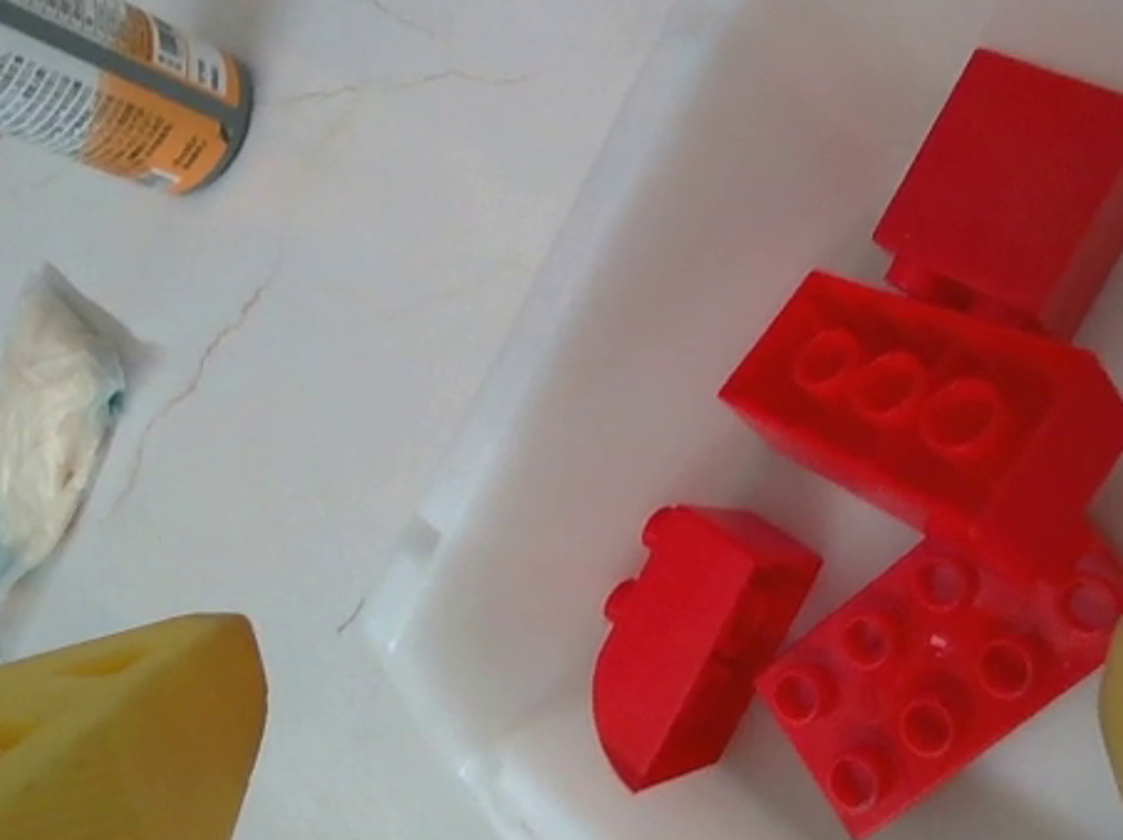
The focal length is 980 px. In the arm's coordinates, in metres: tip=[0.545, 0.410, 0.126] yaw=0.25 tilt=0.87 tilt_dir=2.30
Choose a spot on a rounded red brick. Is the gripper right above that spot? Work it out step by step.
Rounded red brick: pixel (697, 635)
Going straight down, the gripper lands at: (914, 639)
Error right in the image ≈ -0.036 m
Error up in the image ≈ 0.001 m
Image right, in the arm's axes = (cos(yaw), sin(yaw)) = (cos(0.25), sin(0.25)) = (0.969, 0.247)
Image up, in the arm's axes = (-sin(yaw), cos(yaw)) = (-0.247, 0.969)
Move = error right * image right + error up * image up = -0.036 * (0.969, 0.247) + 0.001 * (-0.247, 0.969) = (-0.035, -0.008) m
Target = tip + move = (0.545, 0.410) + (-0.035, -0.008) = (0.510, 0.402) m
Distance to move = sqrt((-0.035)^2 + (-0.008)^2) = 0.036 m
Lined up (within 0.02 m)? 0.036 >= 0.02, so no
